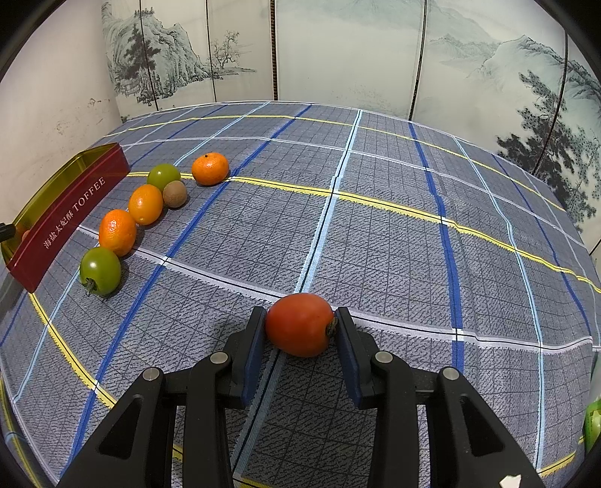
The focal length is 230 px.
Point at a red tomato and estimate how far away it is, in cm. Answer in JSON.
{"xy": [297, 321], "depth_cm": 10.0}
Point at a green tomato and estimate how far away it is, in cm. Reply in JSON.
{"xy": [101, 265], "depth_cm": 11.7}
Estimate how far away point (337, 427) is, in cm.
8.9
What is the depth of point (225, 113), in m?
0.39
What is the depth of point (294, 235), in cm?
17.0
